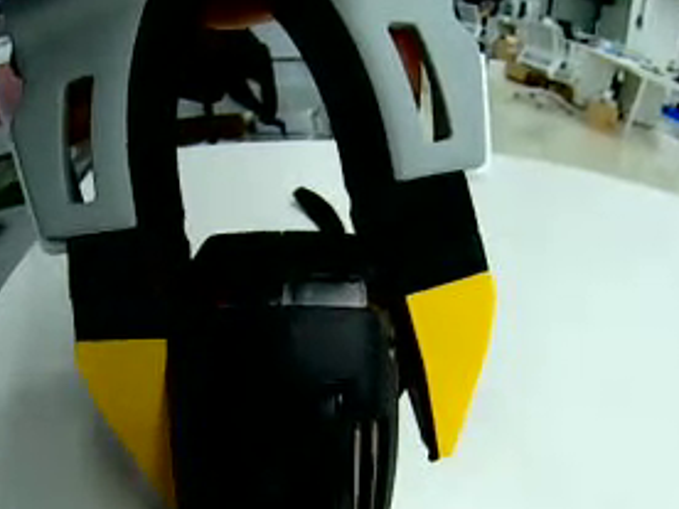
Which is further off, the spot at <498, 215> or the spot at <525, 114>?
The spot at <525, 114>.
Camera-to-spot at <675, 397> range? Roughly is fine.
208 millimetres.
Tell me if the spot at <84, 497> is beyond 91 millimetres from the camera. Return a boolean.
True
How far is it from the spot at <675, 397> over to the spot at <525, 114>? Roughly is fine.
3525 millimetres.
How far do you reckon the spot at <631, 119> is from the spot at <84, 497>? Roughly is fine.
4337 millimetres.
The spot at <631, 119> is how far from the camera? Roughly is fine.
3567 millimetres.
